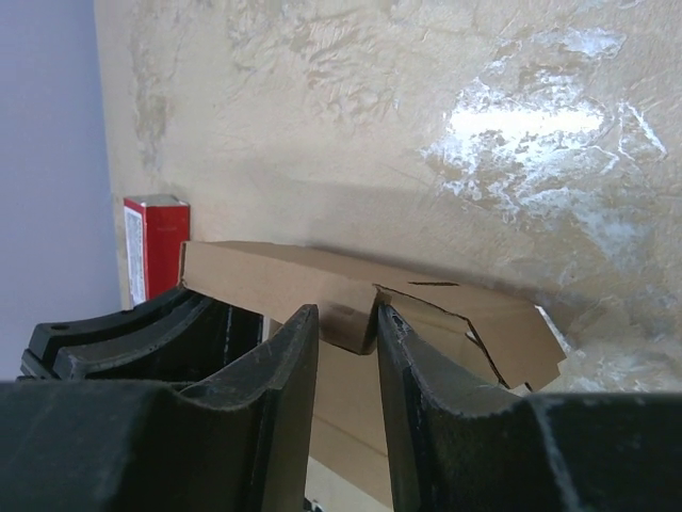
Checking pixel x=359, y=278 against pixel x=63, y=303, the farther from the camera turns out to be pixel x=63, y=303.
The distance between the lens and pixel x=259, y=358 is 0.093 m.
In camera coordinates, pixel x=98, y=86 has a depth of 0.537 m.
The actual distance between pixel x=359, y=278 and pixel x=433, y=214 is close to 0.079 m.
Looking through the camera, pixel x=394, y=410 is about 0.090 m away.
